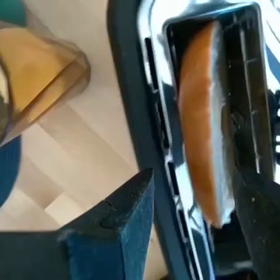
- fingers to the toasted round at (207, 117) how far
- The fingertips are 31 mm from the toasted round at (207, 117).
